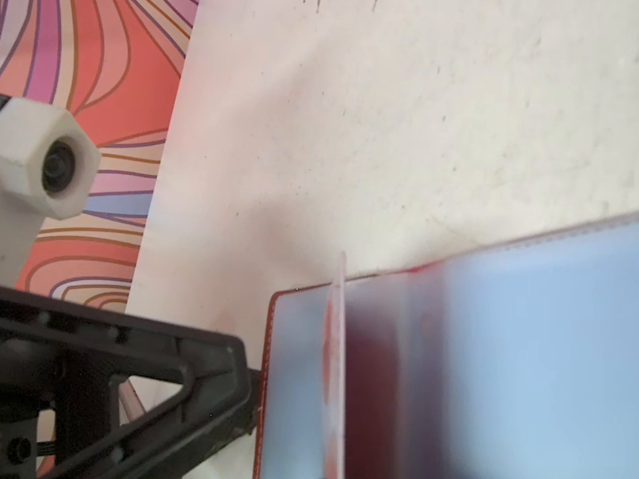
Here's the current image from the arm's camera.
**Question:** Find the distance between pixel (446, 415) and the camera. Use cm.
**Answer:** The camera is 9.1cm from pixel (446, 415).

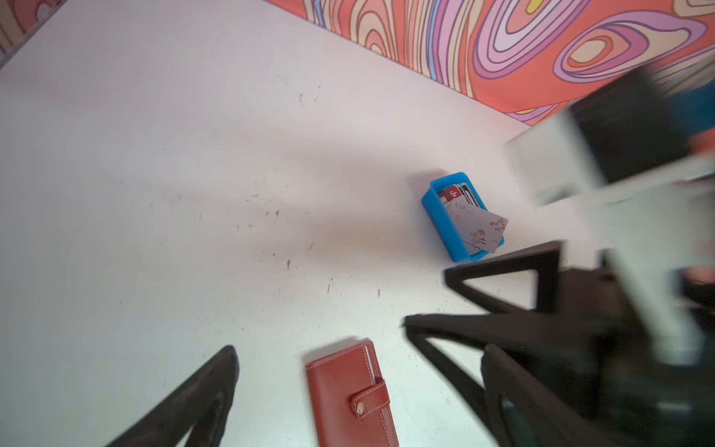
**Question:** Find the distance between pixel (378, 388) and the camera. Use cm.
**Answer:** The camera is 27.3cm from pixel (378, 388).

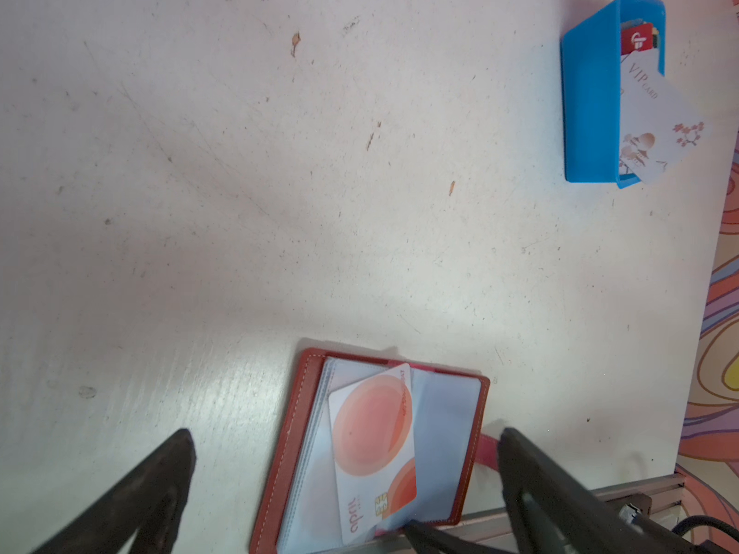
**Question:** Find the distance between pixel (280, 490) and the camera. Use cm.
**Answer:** The camera is 15.4cm from pixel (280, 490).

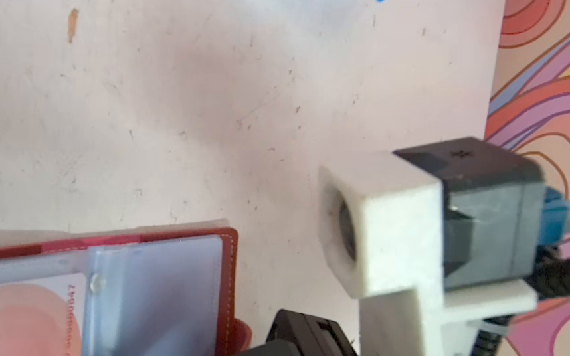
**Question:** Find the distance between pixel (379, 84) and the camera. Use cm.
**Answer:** The camera is 35.8cm from pixel (379, 84).

